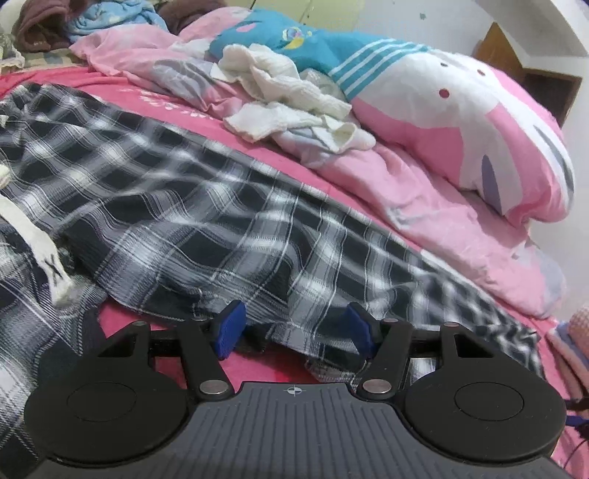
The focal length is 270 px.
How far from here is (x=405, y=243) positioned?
0.353 m

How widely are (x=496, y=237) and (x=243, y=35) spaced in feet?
2.635

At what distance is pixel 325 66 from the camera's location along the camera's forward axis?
49.2 cm

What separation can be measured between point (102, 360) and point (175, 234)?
11.5cm

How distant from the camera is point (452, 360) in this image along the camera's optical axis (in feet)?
0.214

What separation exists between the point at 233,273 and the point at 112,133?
23.3cm

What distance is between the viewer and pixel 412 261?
1.093 feet

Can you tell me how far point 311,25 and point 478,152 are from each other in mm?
1646

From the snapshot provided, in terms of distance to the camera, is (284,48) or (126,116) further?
(284,48)

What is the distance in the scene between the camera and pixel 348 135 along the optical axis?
39.9 centimetres

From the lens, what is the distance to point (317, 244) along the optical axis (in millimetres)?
265

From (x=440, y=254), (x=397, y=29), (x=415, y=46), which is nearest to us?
(x=440, y=254)

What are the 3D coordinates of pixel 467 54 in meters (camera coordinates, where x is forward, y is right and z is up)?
(1.623, 1.481, 1.616)

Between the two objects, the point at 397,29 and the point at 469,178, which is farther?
the point at 397,29

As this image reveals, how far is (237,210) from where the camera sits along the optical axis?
0.248m

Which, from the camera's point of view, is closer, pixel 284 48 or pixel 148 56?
pixel 148 56

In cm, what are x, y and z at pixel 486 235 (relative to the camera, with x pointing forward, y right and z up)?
(47.0, 39.2, 1.2)

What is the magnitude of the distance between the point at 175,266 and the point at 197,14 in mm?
1078

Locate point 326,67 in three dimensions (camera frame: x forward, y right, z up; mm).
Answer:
(491, 63, 362)

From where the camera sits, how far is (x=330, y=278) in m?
0.234

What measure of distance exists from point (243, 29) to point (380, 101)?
1.491 ft

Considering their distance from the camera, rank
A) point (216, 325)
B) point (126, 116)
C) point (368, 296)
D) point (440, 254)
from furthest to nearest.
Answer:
1. point (440, 254)
2. point (126, 116)
3. point (368, 296)
4. point (216, 325)

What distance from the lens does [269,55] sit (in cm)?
41.4
